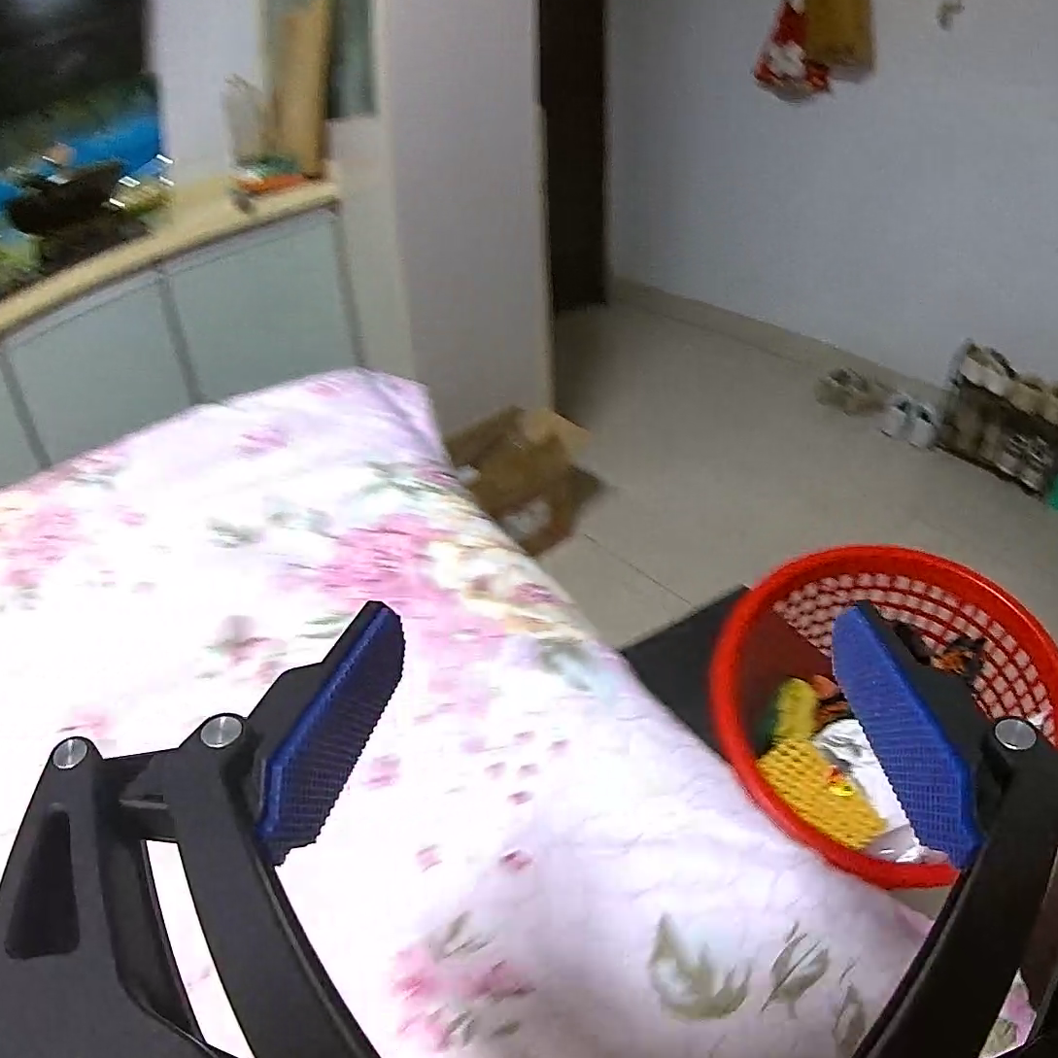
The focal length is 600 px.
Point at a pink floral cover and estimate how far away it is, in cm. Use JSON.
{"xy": [535, 874], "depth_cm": 16.8}
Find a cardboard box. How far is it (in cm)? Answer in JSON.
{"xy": [514, 461], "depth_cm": 114.8}
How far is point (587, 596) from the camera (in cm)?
117.3
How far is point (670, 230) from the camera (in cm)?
225.0
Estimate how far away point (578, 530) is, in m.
1.33
